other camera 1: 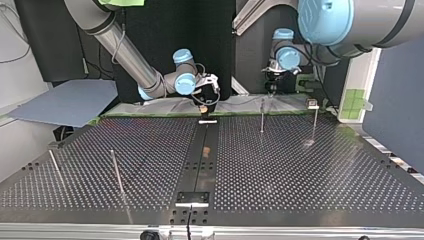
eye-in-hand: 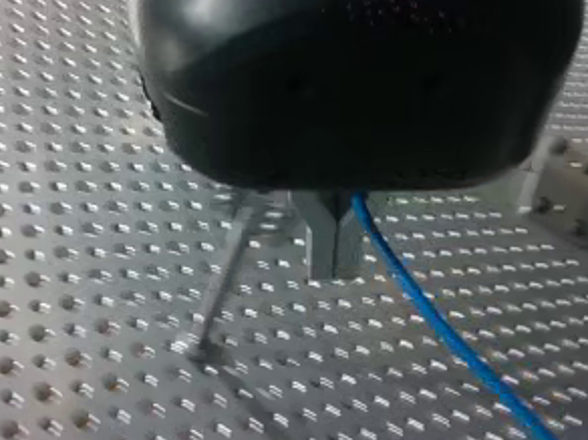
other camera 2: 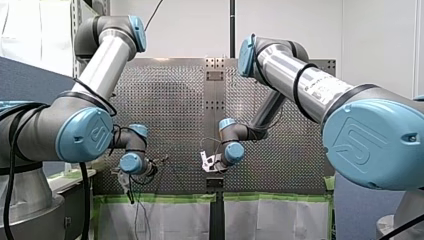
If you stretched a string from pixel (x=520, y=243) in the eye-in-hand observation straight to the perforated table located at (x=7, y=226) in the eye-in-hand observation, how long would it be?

318 mm

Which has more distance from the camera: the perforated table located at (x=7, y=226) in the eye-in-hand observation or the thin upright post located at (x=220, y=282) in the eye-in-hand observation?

the perforated table

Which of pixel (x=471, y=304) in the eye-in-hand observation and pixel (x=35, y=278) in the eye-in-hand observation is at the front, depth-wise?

pixel (x=35, y=278) in the eye-in-hand observation

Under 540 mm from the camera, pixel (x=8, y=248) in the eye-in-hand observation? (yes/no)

yes

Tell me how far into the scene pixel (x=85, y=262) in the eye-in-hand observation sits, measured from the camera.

307 mm

